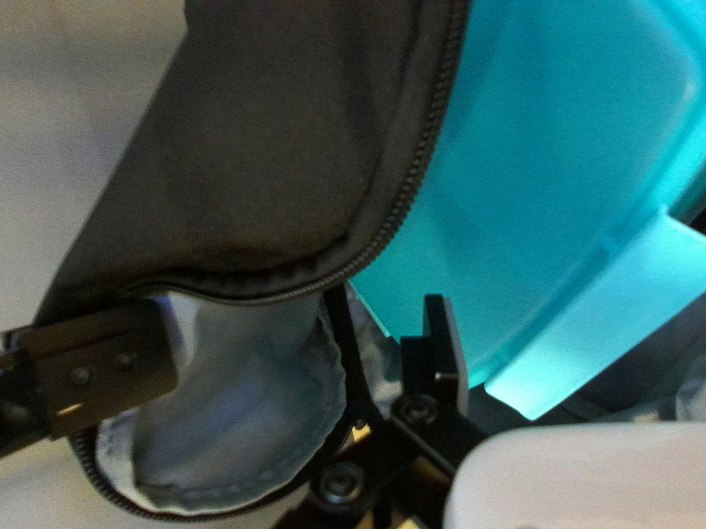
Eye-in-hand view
(1) What depth would a depth sensor at the camera report for the lunch box at pixel column 552, row 186? In meters, please. Just the number.
Solution: 0.156
(2) ok so point column 651, row 316 and point column 131, row 450, which one is further away from the camera in this shot
Solution: point column 131, row 450
(3) Of point column 138, row 48 and point column 530, row 327, which one is farther from the camera?
Solution: point column 138, row 48
(4) From the camera's viewpoint, is point column 64, row 74 closer in than point column 199, row 83?
Solution: No
(5) Need depth of point column 155, row 307 from the camera. In meters, please. Just the number.
Solution: 0.166
(6) Point column 138, row 48 to the lunch box at pixel column 552, row 186, how far? In meters, please. Just the number.
Solution: 0.555
